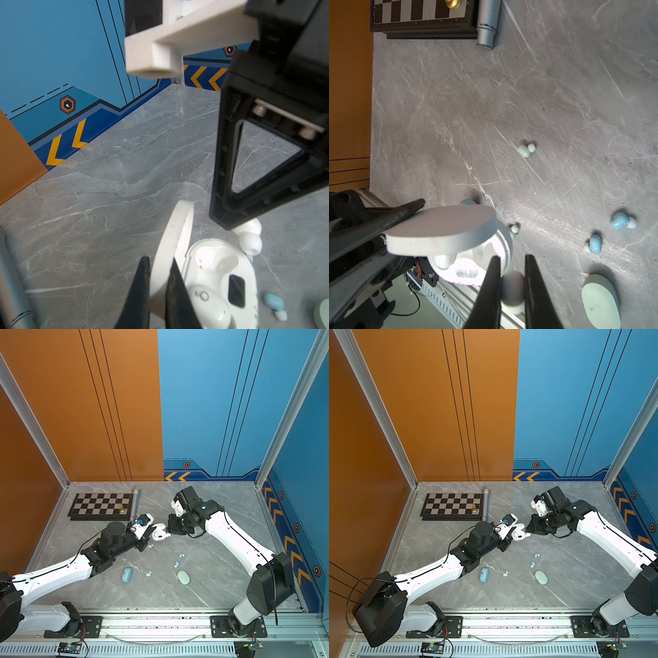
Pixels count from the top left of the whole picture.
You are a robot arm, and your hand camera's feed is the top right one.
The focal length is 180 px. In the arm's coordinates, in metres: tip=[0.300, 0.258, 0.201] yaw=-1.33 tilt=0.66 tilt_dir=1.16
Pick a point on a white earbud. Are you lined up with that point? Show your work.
White earbud: pixel (512, 287)
Where the gripper would land, going straight down: (582, 187)
Offset right in the image ≈ 0.007 m, after correcting for the viewing angle (in raw pixels, the point is left of the landing spot)
Offset up in the image ≈ -0.002 m
Image right, in the arm's axes = (cos(yaw), sin(yaw)) = (cos(-1.33), sin(-1.33)) = (0.238, -0.971)
Image up, in the arm's axes = (-sin(yaw), cos(yaw)) = (0.971, 0.238)
Move = offset right · image right + offset up · image up = 0.007 · (0.238, -0.971) + (-0.002) · (0.971, 0.238) = (0.000, -0.007) m
New position = tip + move = (0.300, 0.258) + (0.000, -0.007) = (0.300, 0.251) m
Distance to move = √(0.000² + (-0.007)²) = 0.007 m
Lined up (within 0.02 m)? 0.007 < 0.02, so yes
